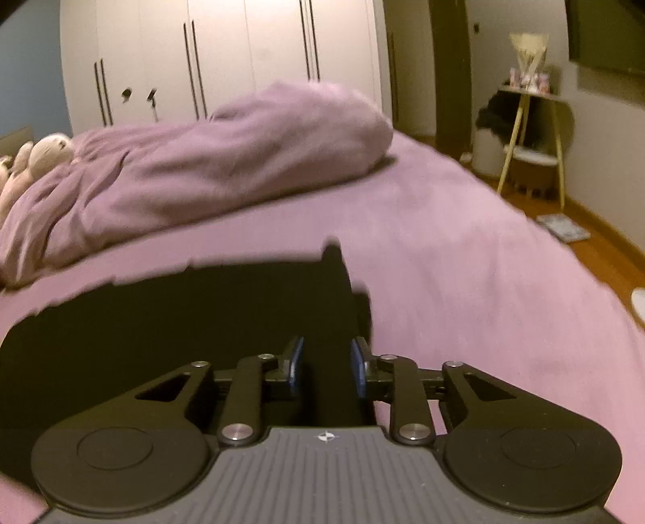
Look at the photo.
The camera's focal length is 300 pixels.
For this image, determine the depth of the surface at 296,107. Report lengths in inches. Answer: 17.8 inches
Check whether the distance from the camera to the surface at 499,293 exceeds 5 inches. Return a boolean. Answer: True
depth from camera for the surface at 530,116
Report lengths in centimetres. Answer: 147.1 centimetres
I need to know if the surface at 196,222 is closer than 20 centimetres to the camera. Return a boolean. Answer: False
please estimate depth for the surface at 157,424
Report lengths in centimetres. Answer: 5.3 centimetres
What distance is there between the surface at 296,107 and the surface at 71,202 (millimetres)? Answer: 511 millimetres
